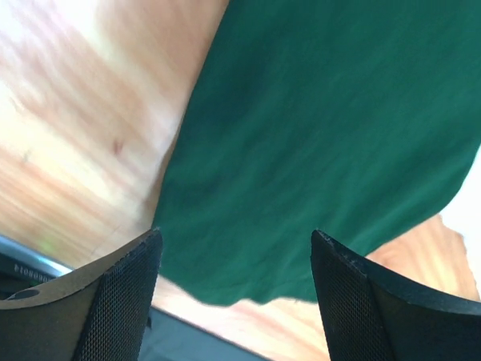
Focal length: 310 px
Q1. If the robot moves its gripper to the left, does the gripper head away from the white fabric at (466, 215)? True or false?
A1. true

Q2. Tell me: right or left, which way does the dark green sleeve at (338, 114) have to move to be centred across the width of the photo?
A2. left

Q3. would the white fabric at (466, 215) travel farther from the camera or closer to it on its way to the dark green sleeve at (338, 114)?
A3. closer

Q4. In the image, going from the white fabric at (466, 215) to the dark green sleeve at (338, 114), is the direction up or down?
A4. up

